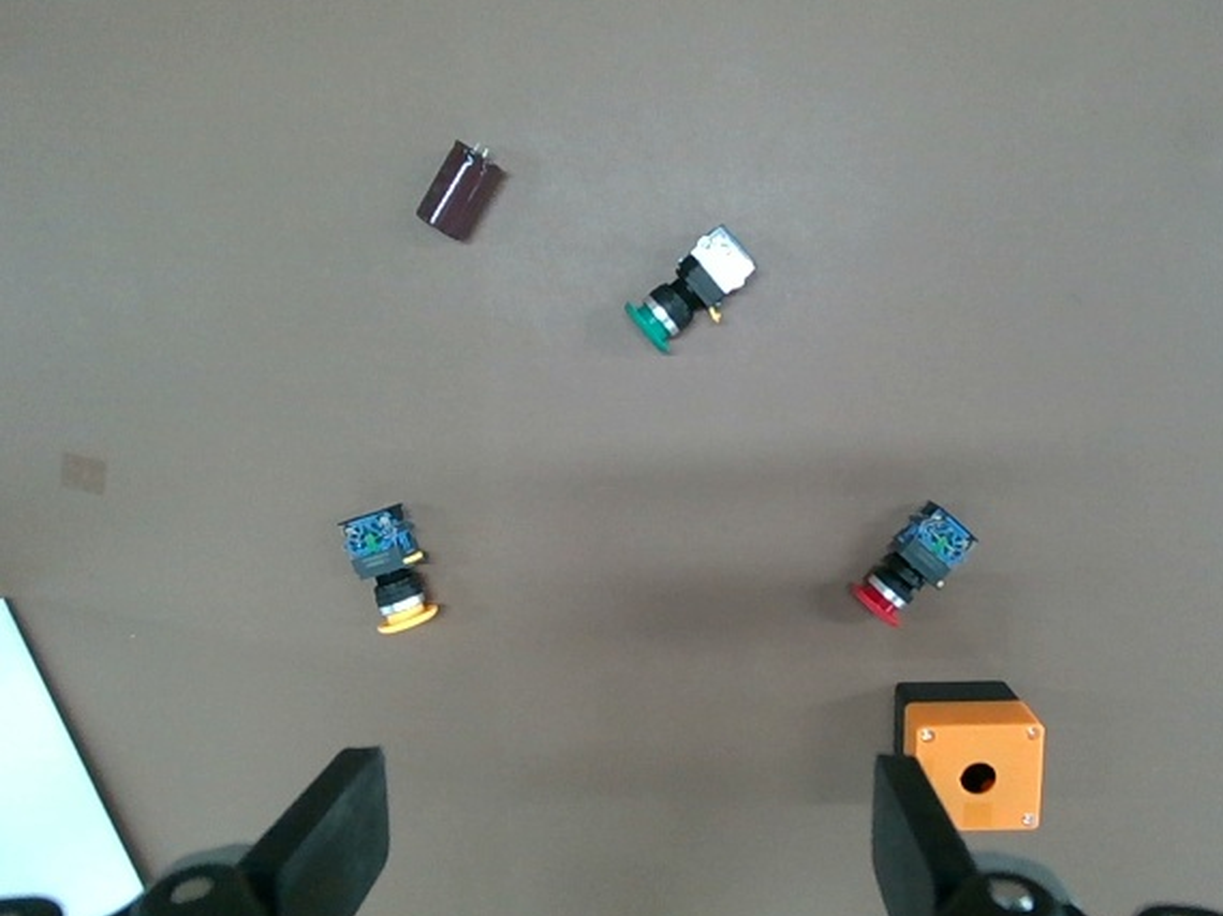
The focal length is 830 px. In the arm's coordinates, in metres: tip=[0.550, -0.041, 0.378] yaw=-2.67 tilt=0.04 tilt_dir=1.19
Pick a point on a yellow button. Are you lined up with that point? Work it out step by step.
Yellow button: pixel (391, 573)
Spot straight below the gripper: (688, 476)
Gap right in the picture ≈ -0.192 m
Gap up in the picture ≈ -0.059 m
Picture right, in the arm's axes = (cos(yaw), sin(yaw)) = (cos(-2.67), sin(-2.67)) = (-0.891, -0.454)
Picture up, in the arm's axes = (-sin(yaw), cos(yaw)) = (0.454, -0.891)
Move = gap right · picture right + gap up · picture up = -0.192 · (-0.891, -0.454) + (-0.059) · (0.454, -0.891) = (0.144, 0.140) m
New position = tip + move = (0.550, -0.041) + (0.144, 0.140) = (0.694, 0.099) m
Length of the move = √(0.144² + 0.140²) = 0.201 m
Lined up (within 0.02 m)? 0.201 ≥ 0.02, so no
